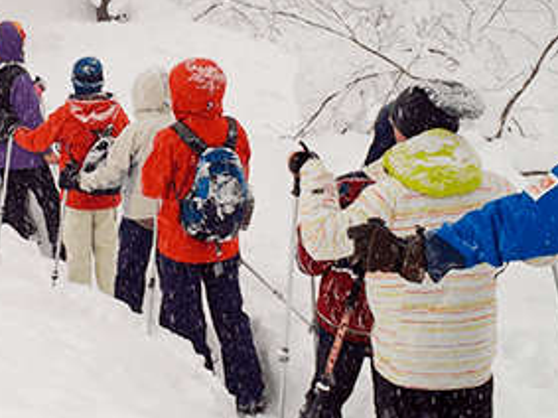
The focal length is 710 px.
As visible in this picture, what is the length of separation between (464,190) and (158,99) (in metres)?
2.45

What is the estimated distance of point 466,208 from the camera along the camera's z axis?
8.84 feet

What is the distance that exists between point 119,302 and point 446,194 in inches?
113

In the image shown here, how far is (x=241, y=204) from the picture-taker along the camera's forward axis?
4.06 metres

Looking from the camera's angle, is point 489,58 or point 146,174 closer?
point 146,174

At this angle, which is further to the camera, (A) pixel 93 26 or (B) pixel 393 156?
(A) pixel 93 26

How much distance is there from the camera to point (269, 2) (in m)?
6.58

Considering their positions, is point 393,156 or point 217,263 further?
point 217,263

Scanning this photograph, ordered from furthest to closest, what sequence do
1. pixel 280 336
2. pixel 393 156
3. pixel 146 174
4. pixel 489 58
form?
pixel 489 58 → pixel 280 336 → pixel 146 174 → pixel 393 156

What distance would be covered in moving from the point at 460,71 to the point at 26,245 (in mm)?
3811

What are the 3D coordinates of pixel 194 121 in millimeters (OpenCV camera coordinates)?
(-499, -509, 4048)

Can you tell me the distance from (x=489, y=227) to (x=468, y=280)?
68cm

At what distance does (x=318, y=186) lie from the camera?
117 inches

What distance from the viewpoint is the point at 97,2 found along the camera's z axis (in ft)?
39.5

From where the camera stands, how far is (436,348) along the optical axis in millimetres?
2833

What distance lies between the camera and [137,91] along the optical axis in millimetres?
4548

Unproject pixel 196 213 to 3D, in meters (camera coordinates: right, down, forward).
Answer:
(-0.48, 0.02, 4.03)

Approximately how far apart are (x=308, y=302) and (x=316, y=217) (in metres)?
2.85

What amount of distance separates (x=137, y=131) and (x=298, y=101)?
2.90 m

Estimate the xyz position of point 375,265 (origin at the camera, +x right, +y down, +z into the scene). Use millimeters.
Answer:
(295, 173, 2297)

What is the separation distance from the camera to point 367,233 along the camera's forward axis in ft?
7.53

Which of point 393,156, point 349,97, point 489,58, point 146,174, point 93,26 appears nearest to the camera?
point 393,156

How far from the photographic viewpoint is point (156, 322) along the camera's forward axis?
16.6 ft
